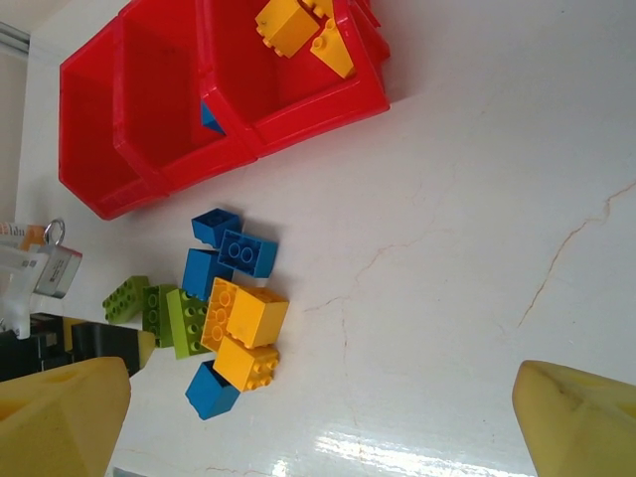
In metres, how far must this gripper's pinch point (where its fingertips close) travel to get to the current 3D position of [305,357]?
0.232

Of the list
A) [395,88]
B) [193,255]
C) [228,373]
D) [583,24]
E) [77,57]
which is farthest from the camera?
[77,57]

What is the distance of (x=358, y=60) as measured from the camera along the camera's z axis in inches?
9.79

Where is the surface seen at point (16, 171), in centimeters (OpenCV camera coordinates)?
(-56.8, -12.7, 73.2)

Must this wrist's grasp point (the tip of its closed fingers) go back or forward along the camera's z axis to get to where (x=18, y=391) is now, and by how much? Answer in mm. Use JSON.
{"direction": "back", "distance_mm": 20}

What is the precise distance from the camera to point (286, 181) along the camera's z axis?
34.6 centimetres

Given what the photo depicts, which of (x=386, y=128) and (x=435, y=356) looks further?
(x=386, y=128)

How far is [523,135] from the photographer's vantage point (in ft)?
0.801

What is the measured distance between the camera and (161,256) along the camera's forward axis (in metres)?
0.435

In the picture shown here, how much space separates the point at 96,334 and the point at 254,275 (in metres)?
0.133

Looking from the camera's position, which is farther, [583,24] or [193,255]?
[193,255]

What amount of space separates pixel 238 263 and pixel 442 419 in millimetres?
199

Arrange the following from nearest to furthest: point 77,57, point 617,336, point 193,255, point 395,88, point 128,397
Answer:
point 128,397
point 617,336
point 395,88
point 193,255
point 77,57

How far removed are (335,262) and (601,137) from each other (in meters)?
0.189

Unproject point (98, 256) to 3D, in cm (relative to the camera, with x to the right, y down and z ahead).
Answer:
(-28.5, 2.4, 50.9)

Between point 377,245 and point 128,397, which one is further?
point 377,245

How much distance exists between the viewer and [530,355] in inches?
9.05

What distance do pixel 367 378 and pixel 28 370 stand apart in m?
0.258

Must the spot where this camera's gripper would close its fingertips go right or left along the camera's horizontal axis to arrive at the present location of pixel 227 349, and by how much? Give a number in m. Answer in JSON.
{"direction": "left", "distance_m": 0.075}

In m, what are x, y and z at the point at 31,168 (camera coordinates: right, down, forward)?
(-0.487, -0.120, 0.660)

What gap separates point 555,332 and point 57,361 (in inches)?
13.69

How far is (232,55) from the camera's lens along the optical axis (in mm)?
309

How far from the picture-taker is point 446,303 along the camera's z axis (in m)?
0.260

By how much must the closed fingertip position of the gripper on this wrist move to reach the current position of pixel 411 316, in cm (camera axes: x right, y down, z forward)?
(6.5, 2.1, 17.8)

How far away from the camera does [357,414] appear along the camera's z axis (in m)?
0.288

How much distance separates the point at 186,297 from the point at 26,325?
0.402ft

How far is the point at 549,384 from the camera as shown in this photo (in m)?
0.081
